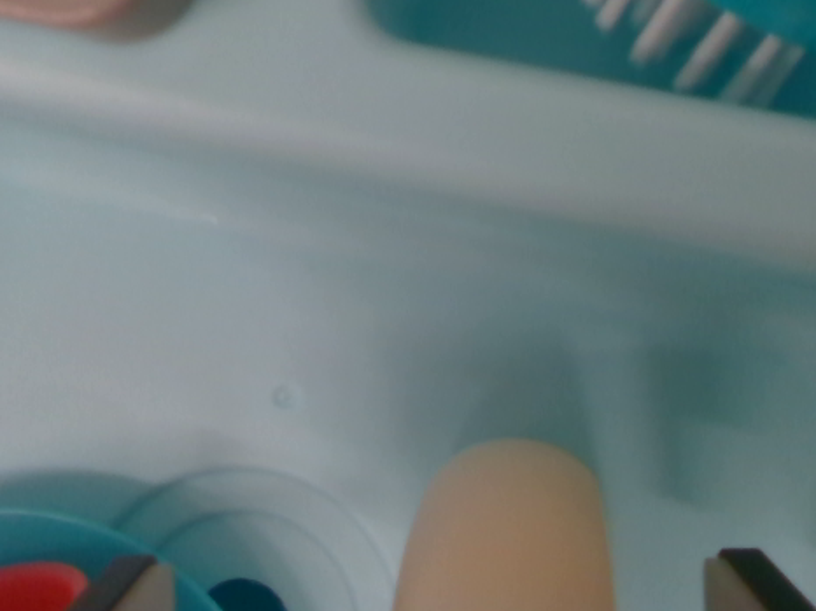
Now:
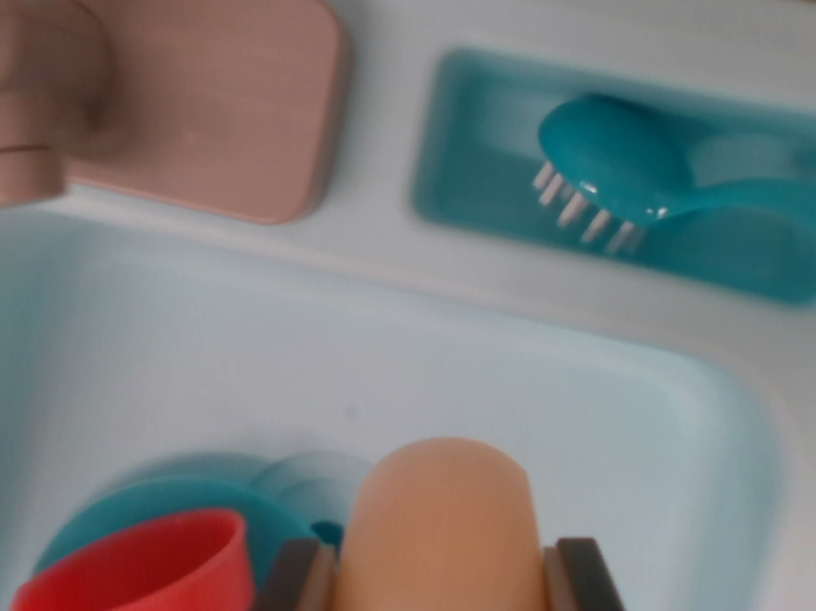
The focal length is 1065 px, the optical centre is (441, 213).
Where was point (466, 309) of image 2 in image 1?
[463, 236]
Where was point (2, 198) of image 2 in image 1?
out of view
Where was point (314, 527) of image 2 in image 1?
[215, 590]
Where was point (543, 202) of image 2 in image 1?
[604, 24]
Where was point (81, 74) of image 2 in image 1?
out of view
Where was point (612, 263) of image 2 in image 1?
[745, 111]
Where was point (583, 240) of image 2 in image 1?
[681, 84]
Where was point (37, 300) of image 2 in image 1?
out of view
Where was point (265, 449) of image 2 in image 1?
[142, 463]
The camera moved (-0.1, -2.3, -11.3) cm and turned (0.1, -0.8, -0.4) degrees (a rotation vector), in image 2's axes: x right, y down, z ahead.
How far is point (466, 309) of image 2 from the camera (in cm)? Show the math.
Match in image 1: (463, 236)
Lens distortion: small
Without the rotation = (463, 236) rotated by (-0.1, 0.8, 0.4) degrees = (478, 238)
Shift in y = 238 − 309 = -71 px
Pixels from centre = 238 − 213 = 25 px
Depth = (focal length × move down − pixels from centre × move ahead) ÷ shift = (1065 × (-2.3) − 25 × (-11.3)) ÷ (-71) = (-2449.5 − (-282.5)) ÷ (-71) = -2167 ÷ (-71) = 30.5 cm
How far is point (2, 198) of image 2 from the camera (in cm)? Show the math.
Match in image 1: out of view, so can't triangulate
Estimated depth ≈ 19.6 cm
